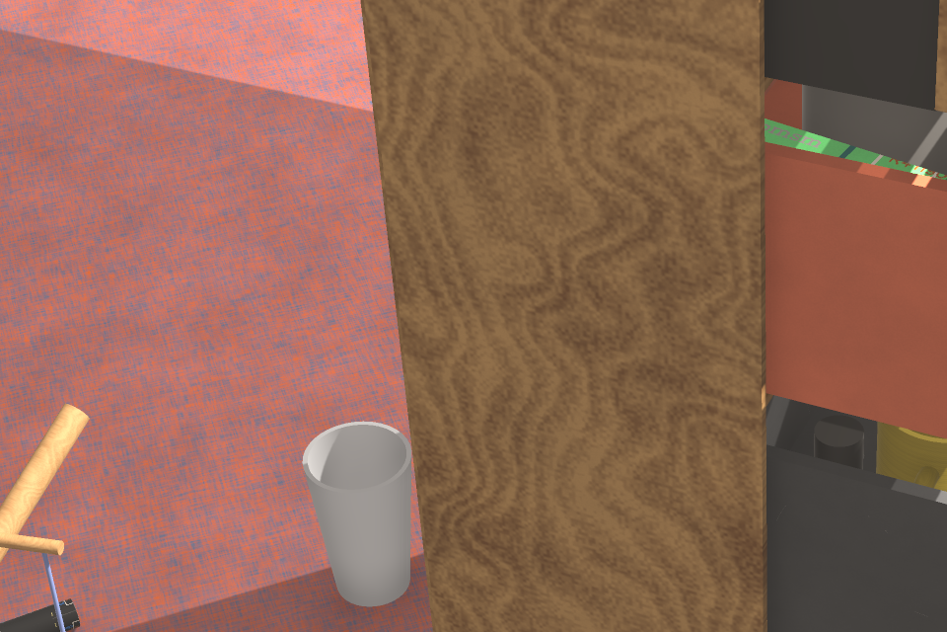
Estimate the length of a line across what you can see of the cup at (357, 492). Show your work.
Physical size ~ 11.3 cm
Endpoints: (357, 422), (357, 604)
Apparent size = 604 - 422 = 182 px
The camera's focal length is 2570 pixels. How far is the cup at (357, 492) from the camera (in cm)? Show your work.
Distance from the camera = focal length * physical size / apparent size = 2570 * 11.3 / 182 = 159.6 cm
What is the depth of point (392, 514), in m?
1.528
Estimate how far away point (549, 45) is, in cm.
109.7
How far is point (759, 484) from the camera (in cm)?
119.1
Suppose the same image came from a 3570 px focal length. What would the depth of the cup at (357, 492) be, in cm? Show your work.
Distance from the camera = focal length * physical size / apparent size = 3570 * 11.3 / 182 = 221.7 cm
